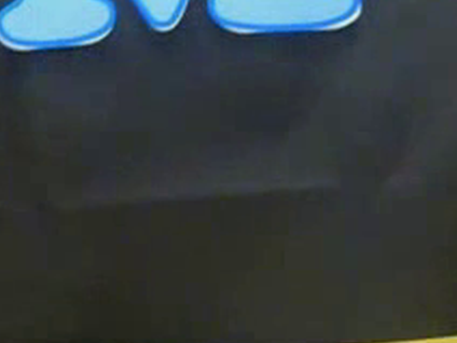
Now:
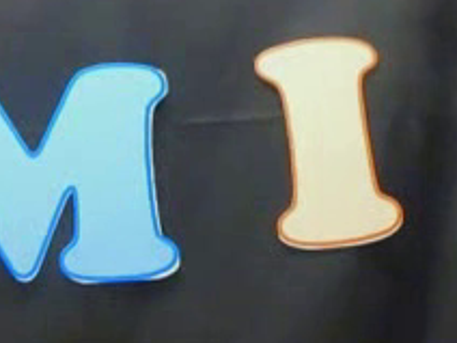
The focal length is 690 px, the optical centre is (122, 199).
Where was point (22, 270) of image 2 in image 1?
[160, 17]
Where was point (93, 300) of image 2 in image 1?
[250, 59]
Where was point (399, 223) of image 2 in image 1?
out of view
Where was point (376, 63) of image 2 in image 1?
out of view
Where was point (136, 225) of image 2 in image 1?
out of view
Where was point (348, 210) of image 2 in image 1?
out of view
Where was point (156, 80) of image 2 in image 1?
out of view
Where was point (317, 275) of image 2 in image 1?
out of view
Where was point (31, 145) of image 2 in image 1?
out of view
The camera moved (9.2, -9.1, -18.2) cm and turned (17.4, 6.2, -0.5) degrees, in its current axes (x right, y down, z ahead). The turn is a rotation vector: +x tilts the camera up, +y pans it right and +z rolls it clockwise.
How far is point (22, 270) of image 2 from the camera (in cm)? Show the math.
Match in image 1: (160, 17)
Lens distortion: too large to triangulate
Depth by eye ≈ 85.0 cm
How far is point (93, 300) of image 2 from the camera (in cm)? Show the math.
Match in image 1: (250, 59)
Lens distortion: too large to triangulate
Depth by eye ≈ 85.6 cm
